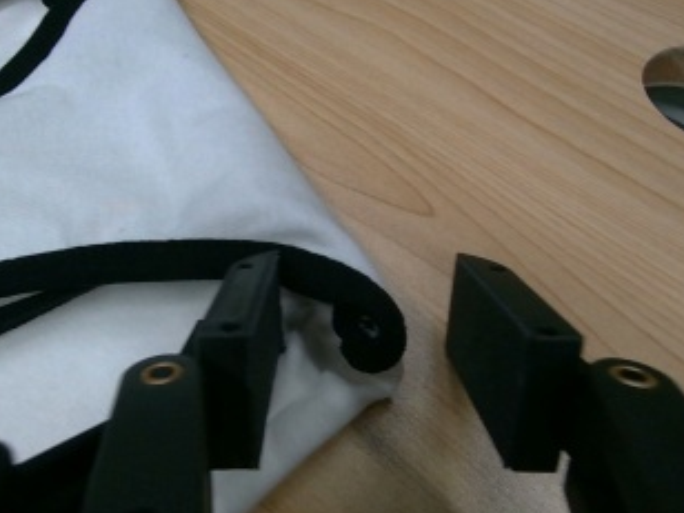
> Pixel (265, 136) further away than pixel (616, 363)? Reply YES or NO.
YES.
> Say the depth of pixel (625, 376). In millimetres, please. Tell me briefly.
Seen from the camera, pixel (625, 376) lies at a depth of 68mm.
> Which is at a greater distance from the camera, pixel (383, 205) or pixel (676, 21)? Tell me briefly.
Measured from the camera, the farther of pixel (383, 205) and pixel (676, 21) is pixel (676, 21).
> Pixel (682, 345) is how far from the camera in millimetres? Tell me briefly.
The distance from the camera to pixel (682, 345) is 114mm.
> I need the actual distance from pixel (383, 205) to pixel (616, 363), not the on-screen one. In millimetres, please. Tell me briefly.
The distance separating pixel (383, 205) and pixel (616, 363) is roughly 74mm.
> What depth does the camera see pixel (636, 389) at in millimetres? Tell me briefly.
Relative to the camera, pixel (636, 389) sits at a depth of 64mm.
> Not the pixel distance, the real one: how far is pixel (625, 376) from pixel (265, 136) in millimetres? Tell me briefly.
The real-world distance between pixel (625, 376) and pixel (265, 136) is approximately 92mm.
